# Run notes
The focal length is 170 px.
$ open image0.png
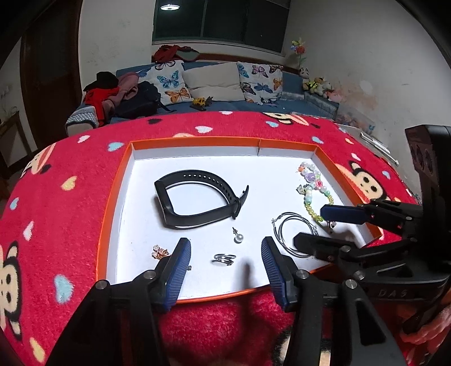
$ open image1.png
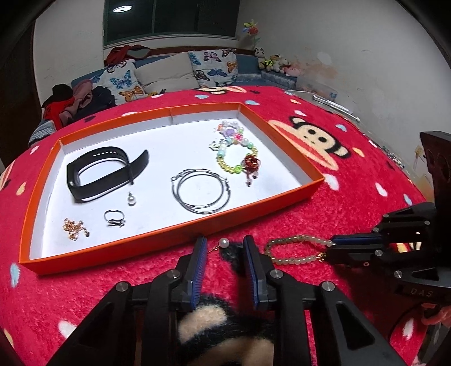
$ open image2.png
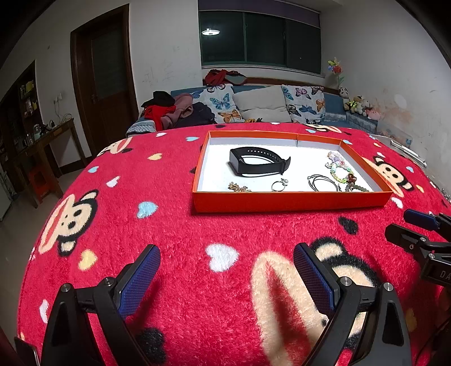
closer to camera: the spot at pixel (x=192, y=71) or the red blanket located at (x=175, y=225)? The red blanket located at (x=175, y=225)
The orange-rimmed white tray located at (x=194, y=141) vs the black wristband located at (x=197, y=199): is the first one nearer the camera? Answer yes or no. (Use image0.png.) No
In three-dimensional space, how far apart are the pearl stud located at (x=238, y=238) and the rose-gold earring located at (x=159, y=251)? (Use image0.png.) 75 mm
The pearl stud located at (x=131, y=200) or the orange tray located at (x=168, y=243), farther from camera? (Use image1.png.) The pearl stud
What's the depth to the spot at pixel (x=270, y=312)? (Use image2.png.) 111 mm
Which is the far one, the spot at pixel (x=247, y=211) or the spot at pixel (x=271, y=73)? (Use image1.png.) The spot at pixel (x=271, y=73)
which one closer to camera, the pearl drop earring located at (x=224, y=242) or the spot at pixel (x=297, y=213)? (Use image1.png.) The pearl drop earring located at (x=224, y=242)
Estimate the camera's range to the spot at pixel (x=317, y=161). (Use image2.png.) 290 mm
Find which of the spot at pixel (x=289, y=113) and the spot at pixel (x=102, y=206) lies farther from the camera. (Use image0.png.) The spot at pixel (x=289, y=113)
